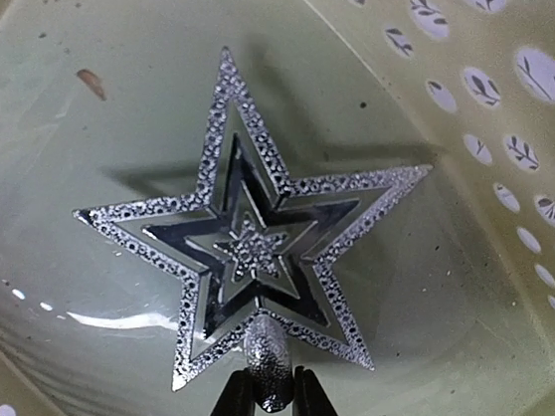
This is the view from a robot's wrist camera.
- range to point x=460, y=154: 9.1 cm
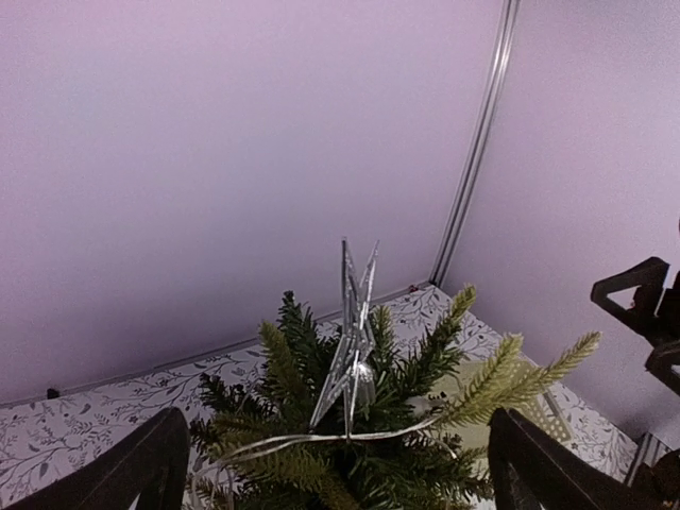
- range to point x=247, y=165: 53.2 cm
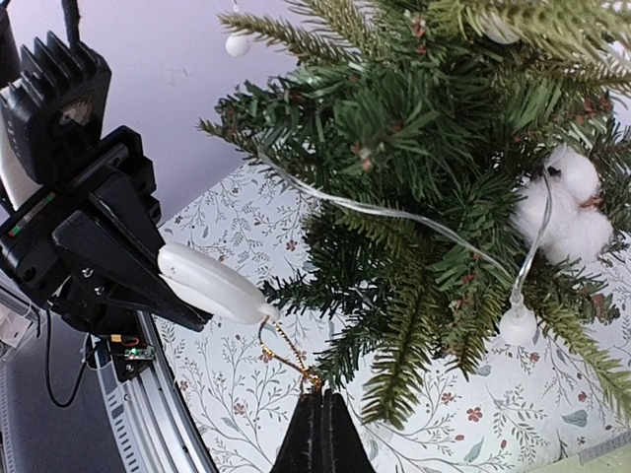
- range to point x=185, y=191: 66.1 cm
